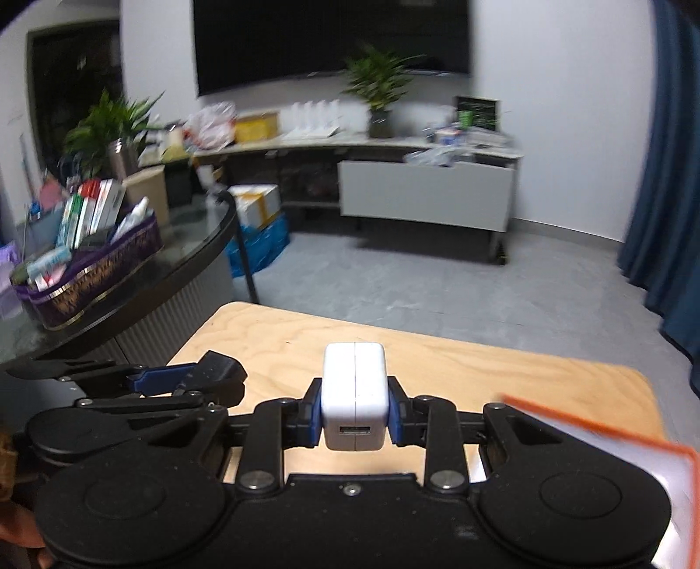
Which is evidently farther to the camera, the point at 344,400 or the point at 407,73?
the point at 407,73

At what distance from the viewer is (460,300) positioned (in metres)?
1.07

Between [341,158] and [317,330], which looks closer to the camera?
[317,330]

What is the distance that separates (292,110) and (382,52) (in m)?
0.56

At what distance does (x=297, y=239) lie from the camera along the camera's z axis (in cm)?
148.0

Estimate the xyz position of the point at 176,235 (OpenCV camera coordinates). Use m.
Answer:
(-0.316, -0.129, 0.515)

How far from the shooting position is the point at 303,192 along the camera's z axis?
4.552 feet

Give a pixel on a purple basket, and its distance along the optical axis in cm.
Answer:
(88, 280), 33.8 cm

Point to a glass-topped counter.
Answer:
(174, 258)

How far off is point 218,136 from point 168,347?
3.988 ft

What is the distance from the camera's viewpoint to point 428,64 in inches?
43.13

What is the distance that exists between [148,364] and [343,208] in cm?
91.6

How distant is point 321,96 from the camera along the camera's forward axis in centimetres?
134.4

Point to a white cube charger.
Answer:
(355, 394)

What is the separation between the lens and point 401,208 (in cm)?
113.6

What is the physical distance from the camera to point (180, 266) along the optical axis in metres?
0.43

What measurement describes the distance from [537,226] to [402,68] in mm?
1022

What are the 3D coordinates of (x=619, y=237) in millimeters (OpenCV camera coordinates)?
(1451, -382, 1300)

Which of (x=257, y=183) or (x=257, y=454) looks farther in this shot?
(x=257, y=183)

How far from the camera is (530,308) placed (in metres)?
1.03
